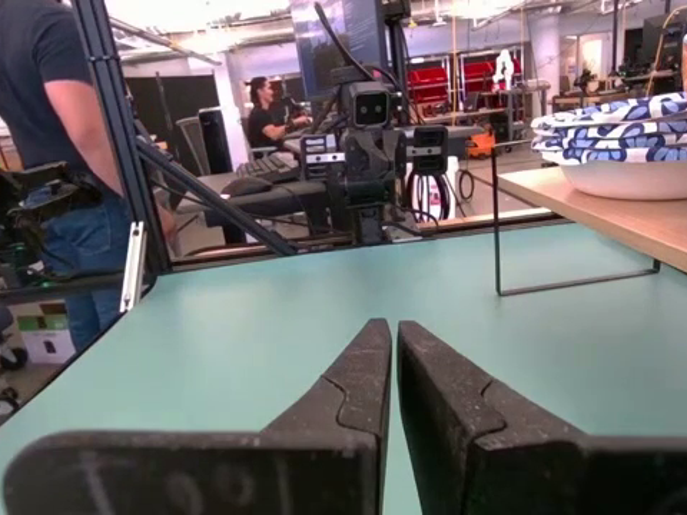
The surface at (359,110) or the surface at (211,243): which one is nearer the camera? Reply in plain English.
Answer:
The surface at (359,110) sits closer.
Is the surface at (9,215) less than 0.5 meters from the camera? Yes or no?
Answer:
no
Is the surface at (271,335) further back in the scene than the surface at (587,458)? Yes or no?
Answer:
yes
